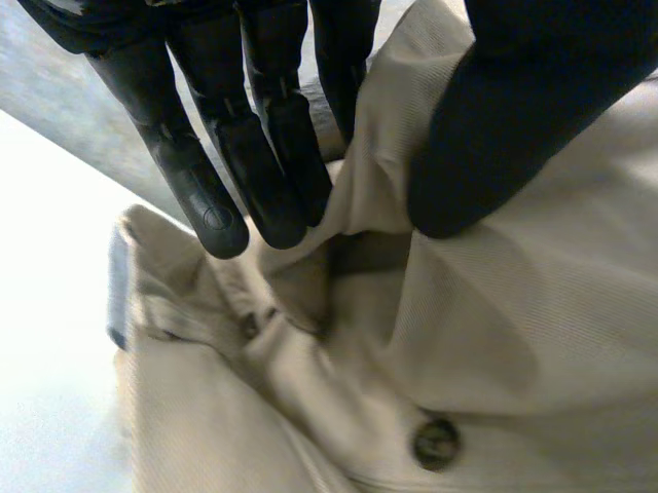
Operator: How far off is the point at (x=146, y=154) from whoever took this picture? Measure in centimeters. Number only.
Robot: 43.7
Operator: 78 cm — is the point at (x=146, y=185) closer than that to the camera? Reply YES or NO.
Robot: YES
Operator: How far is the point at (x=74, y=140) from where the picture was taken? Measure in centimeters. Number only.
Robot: 42.7
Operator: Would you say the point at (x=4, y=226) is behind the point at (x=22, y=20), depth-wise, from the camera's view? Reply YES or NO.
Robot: NO
